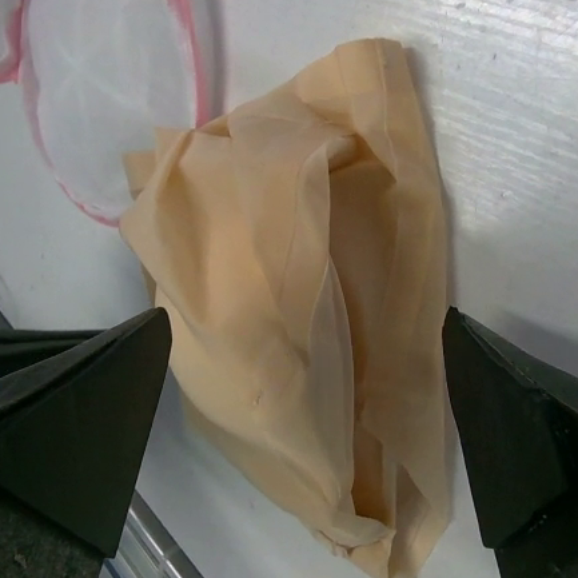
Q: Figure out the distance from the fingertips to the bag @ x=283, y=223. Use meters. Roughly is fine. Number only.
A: 0.03
